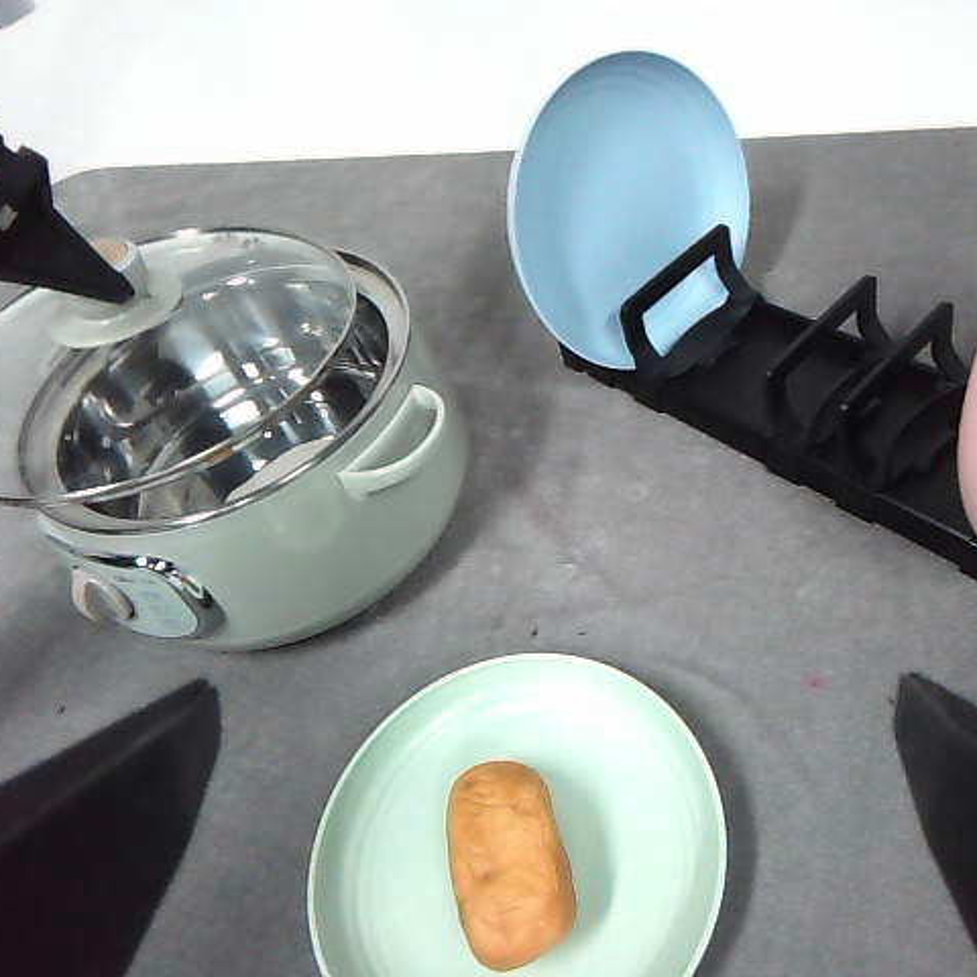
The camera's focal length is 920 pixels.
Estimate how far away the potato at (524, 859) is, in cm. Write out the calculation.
Real size: about 5.0 cm
Edges: (453, 876), (564, 851)
Size in the image = sqrt((564 - 453)^2 + (876 - 851)^2) = 114 px
Distance = focal length * real size / size in the image = 920 * 5.0 / 114 = 40.4 cm
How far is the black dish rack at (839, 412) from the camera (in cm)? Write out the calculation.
Real size: about 13.3 cm
Edges: (845, 507), (951, 306)
Size in the image = sqrt((951 - 845)^2 + (507 - 306)^2) = 227 px
Distance = focal length * real size / size in the image = 920 * 13.3 / 227 = 53.9 cm
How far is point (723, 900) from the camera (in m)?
0.42
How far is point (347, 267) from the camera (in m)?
0.56
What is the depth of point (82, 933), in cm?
8.5
